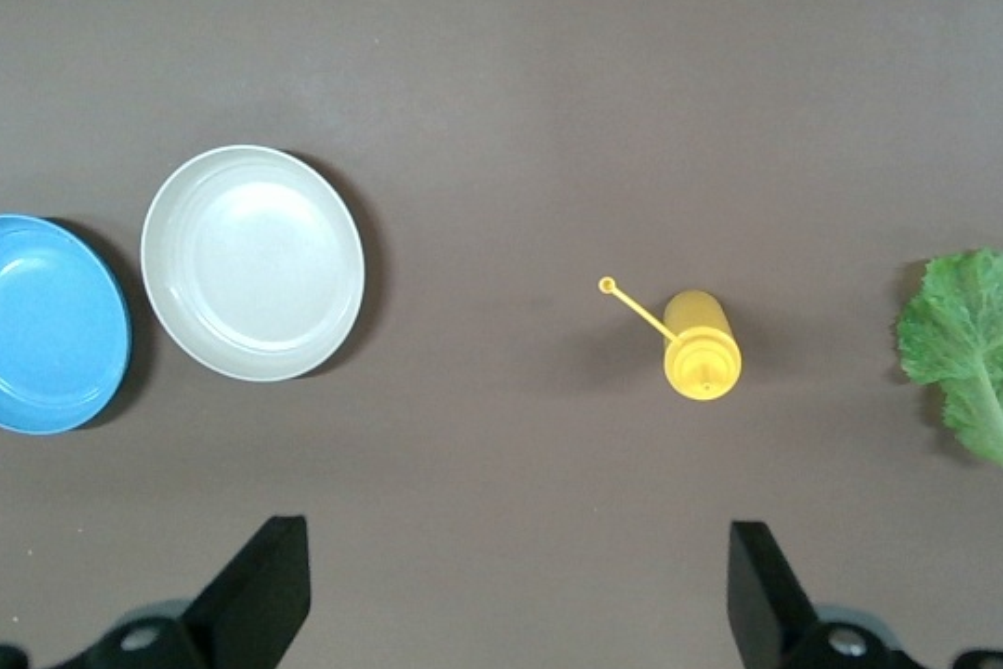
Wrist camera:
**To tow the lettuce leaf toward the nearer side edge of the picture, do you pull it left?**
no

**Turn this picture through a full turn: is the lettuce leaf then on the left or right of it?**
right

